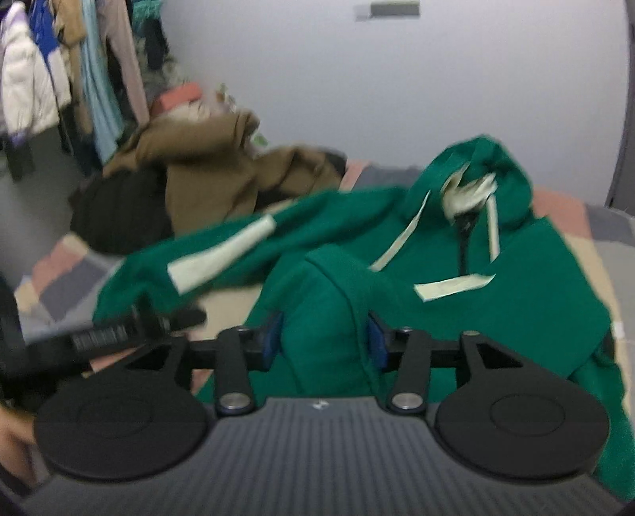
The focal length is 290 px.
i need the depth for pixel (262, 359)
8.7 cm
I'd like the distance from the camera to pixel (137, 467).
3.3 cm
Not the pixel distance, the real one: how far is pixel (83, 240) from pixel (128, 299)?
35.5 cm
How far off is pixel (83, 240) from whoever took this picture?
57.5 cm
